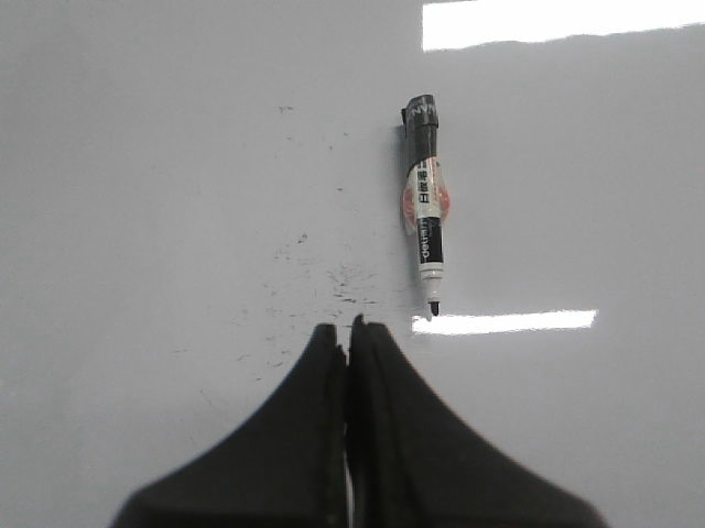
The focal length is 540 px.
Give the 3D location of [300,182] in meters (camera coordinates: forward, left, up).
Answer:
(0.358, 0.035, 0.040)

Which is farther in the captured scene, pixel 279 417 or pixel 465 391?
pixel 465 391

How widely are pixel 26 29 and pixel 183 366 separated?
0.27 meters

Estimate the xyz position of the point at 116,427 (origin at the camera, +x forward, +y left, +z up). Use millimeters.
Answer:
(328, 142, -111)

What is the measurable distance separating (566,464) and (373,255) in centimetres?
16.2

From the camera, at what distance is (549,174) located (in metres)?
0.35

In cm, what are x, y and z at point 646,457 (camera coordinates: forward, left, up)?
(30.5, -16.3, -12.0)

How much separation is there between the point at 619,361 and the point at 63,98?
1.309ft

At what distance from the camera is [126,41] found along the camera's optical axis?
0.39 meters

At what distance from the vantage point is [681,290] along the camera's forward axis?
32.9 cm

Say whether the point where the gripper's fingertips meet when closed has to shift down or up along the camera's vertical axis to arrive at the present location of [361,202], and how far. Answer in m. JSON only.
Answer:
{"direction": "up", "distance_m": 0.058}

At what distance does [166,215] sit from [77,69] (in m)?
0.13

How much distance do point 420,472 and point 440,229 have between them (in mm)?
269

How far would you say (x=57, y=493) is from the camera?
1.051 feet

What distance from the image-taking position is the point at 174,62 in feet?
1.25

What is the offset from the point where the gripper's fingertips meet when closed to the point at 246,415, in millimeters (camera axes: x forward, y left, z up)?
(210, 64, -71)

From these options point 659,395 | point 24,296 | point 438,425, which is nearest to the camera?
point 438,425

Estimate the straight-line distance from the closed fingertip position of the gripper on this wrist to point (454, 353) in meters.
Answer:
0.22

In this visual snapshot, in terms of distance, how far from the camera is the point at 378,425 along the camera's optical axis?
74 mm

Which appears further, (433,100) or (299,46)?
(299,46)

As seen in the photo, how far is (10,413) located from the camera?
1.096ft

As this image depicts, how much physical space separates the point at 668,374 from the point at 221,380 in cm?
26.3

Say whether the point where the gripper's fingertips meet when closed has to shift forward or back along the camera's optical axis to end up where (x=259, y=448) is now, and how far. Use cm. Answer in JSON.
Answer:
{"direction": "back", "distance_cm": 5.0}

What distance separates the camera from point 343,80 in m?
0.37

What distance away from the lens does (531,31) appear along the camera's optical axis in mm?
370

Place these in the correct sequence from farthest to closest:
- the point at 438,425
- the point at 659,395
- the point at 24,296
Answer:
the point at 24,296 > the point at 659,395 > the point at 438,425
